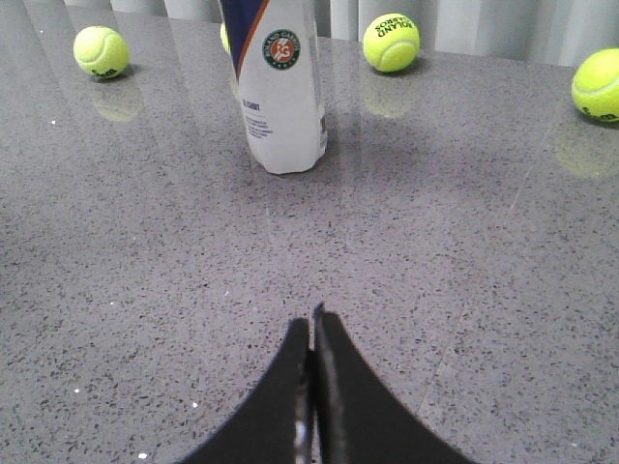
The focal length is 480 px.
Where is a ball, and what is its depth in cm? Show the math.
Pixel: (392, 41)
Edge pixels: (363, 43), (420, 43)
Span in the image = 420 − 363 = 57 px
Real span ≈ 6.8 cm
Distance from the camera = focal length × real span / span in the image = 480 × 6.8 / 57 = 57.3 cm
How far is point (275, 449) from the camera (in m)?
0.064
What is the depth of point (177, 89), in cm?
61.5
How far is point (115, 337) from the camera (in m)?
0.307
